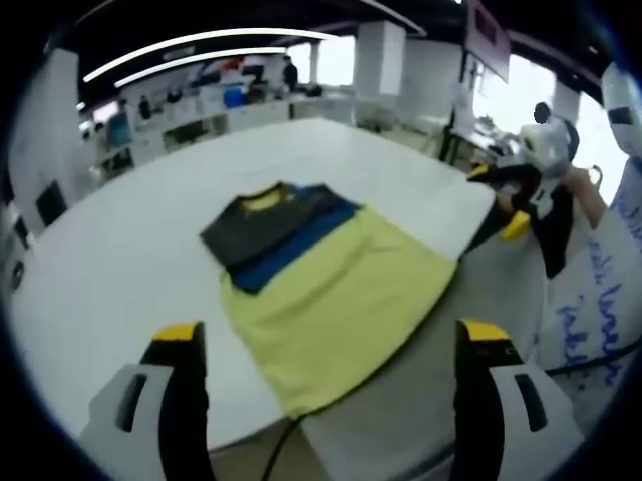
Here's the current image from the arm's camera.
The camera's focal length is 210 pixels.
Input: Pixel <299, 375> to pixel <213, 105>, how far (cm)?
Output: 266.9
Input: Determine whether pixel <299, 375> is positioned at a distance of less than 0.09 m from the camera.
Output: No.
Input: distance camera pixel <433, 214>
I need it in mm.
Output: 493
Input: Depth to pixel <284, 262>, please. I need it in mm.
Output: 352
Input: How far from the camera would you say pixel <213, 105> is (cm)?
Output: 186.4
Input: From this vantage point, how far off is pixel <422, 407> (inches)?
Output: 7.1
